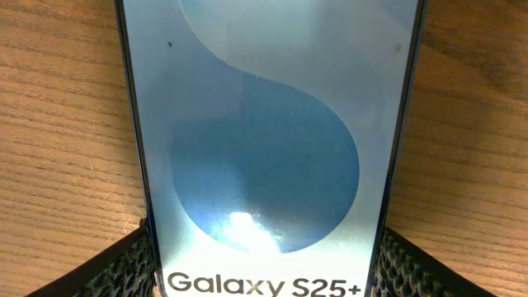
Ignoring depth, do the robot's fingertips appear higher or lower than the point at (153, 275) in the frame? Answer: Higher.
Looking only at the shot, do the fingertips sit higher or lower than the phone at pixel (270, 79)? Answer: Lower.
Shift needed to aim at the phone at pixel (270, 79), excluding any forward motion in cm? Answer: Right by 0.2 cm, then up by 5.8 cm.
